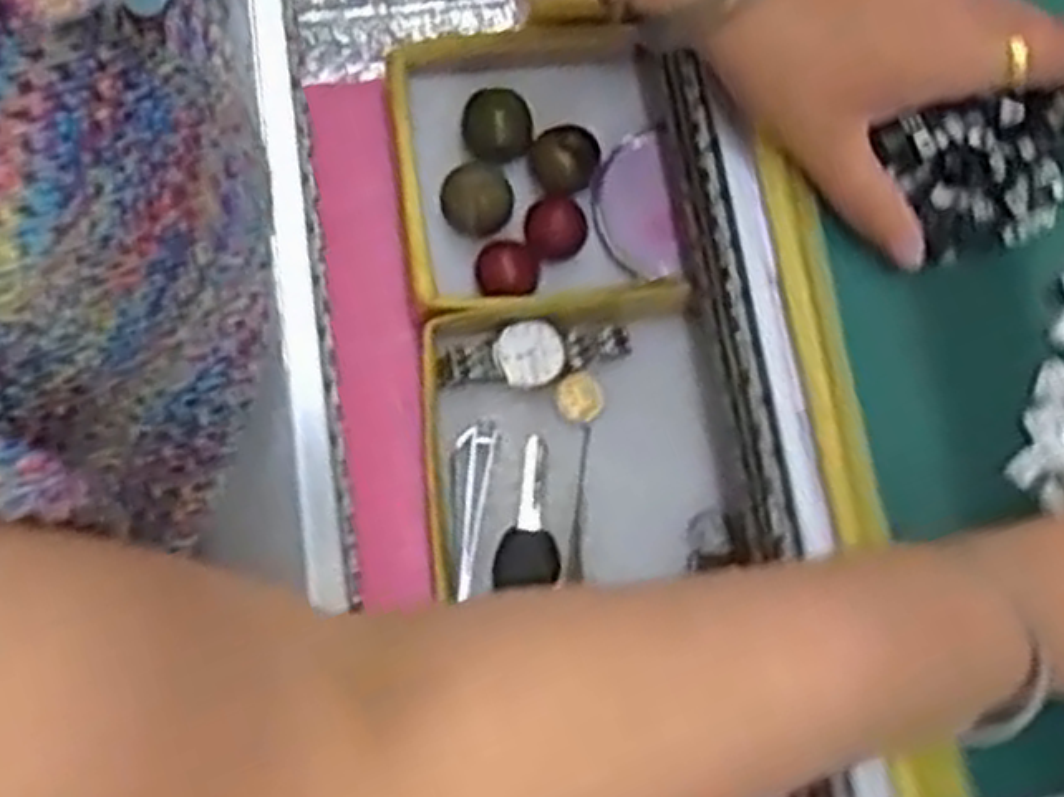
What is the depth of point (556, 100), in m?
0.493
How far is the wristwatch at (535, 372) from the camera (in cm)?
49.8
